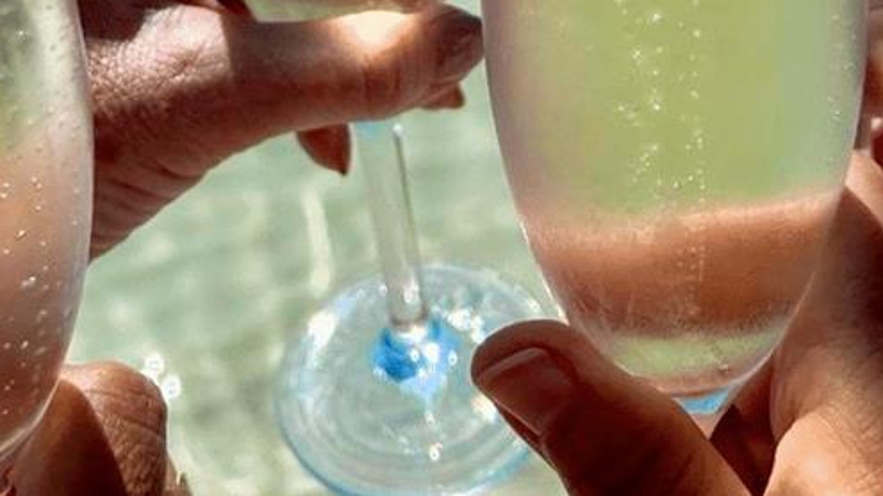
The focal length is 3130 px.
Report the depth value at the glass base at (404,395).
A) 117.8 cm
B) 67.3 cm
B
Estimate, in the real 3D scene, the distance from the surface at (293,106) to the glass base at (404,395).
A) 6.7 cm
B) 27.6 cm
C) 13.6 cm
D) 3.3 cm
C
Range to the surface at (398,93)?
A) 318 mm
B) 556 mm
B
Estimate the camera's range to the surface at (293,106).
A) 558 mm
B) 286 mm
A
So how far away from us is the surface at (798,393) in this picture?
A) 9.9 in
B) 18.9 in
B
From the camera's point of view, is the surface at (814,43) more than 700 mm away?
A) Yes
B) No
B
